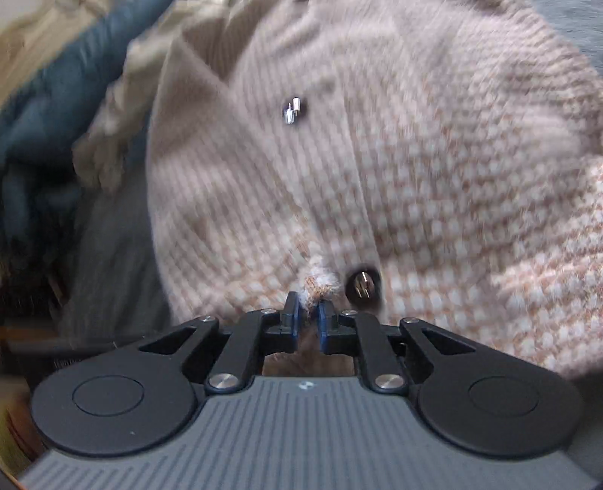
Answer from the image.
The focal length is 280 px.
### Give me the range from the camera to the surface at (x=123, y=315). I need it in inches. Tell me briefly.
About 12.4 inches from the camera.

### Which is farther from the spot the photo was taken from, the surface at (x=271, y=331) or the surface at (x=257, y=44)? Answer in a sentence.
The surface at (x=257, y=44), it's more distant.

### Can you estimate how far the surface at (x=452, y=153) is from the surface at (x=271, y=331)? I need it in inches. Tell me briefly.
Roughly 6.1 inches.

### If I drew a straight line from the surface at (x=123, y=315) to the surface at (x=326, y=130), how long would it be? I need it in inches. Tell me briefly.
Just about 13.5 inches.

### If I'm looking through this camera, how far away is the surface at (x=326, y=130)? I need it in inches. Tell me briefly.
Approximately 8.6 inches.

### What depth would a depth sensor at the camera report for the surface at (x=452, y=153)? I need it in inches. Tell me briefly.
Estimated at 6.3 inches.

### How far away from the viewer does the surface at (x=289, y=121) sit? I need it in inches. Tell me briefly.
9.5 inches, roughly.

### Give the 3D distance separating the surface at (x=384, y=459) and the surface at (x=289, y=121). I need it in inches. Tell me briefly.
Roughly 9.9 inches in a straight line.

